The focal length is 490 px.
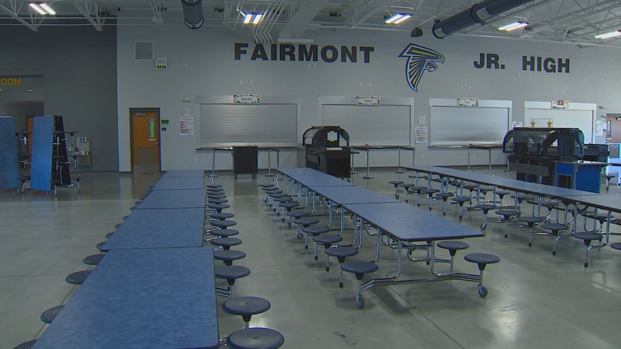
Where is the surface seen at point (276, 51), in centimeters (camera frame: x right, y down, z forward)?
(-97, -352, 1395)

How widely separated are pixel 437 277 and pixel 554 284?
3.48 feet

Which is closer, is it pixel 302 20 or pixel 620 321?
pixel 620 321

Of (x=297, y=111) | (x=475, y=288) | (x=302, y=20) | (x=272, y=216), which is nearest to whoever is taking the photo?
(x=475, y=288)

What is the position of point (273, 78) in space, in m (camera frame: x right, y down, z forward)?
(-1.05, -2.74, 13.98)

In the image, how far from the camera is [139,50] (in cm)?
1327

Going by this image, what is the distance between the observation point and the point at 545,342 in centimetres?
296

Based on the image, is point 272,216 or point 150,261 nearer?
point 150,261

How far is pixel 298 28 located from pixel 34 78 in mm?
7444

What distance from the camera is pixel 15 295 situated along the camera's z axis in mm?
3869

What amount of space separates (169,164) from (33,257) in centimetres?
887

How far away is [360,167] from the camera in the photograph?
14.7 metres

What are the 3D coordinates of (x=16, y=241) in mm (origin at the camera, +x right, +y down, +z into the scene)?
(-3454, 786, 5730)

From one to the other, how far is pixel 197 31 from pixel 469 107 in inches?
338

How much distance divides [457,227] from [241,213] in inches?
175

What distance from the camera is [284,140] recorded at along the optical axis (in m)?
14.2

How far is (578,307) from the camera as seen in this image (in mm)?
3566

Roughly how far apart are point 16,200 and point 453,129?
12.0 m

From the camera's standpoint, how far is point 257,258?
4961 mm

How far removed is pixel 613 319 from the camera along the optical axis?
3.33 m

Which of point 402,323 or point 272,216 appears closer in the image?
point 402,323

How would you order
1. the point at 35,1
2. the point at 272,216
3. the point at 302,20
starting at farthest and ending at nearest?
the point at 302,20 → the point at 35,1 → the point at 272,216

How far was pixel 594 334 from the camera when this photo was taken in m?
3.09
